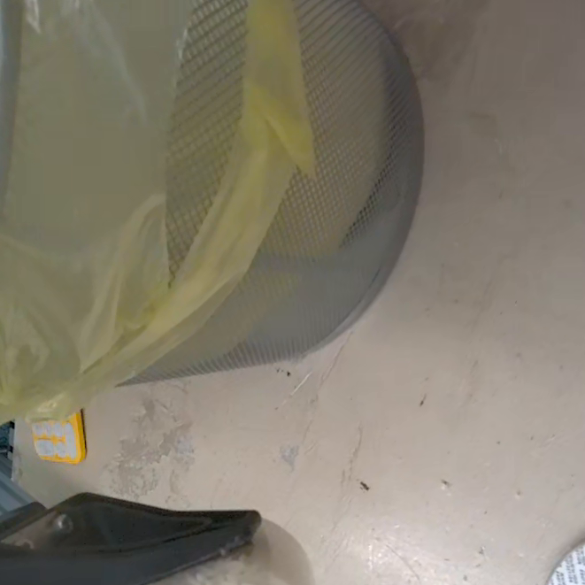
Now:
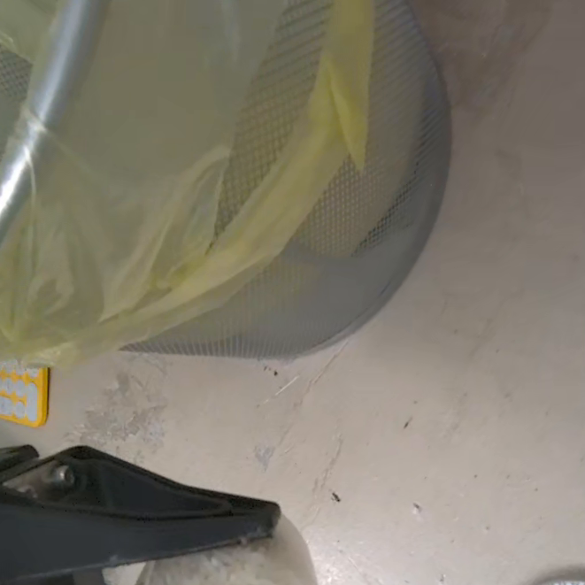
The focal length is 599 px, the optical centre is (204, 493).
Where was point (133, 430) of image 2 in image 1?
[164, 451]
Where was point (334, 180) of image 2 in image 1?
[290, 189]
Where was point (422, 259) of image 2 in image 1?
[412, 236]
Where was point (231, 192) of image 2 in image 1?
[179, 230]
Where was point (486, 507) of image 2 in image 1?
[514, 472]
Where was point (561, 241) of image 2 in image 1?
[548, 190]
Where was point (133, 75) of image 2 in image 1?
[52, 159]
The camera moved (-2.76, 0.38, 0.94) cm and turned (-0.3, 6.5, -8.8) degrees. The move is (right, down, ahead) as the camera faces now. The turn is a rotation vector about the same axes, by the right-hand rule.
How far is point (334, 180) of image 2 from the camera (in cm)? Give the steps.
Same point in image 1: (290, 189)
Lens distortion: small, but non-square pixels can throw off triangulation
Depth by eye ≈ 24.4 cm
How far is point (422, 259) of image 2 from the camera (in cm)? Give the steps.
Same point in image 1: (412, 236)
Lens distortion: small, but non-square pixels can throw off triangulation
Depth by eye ≈ 36.0 cm
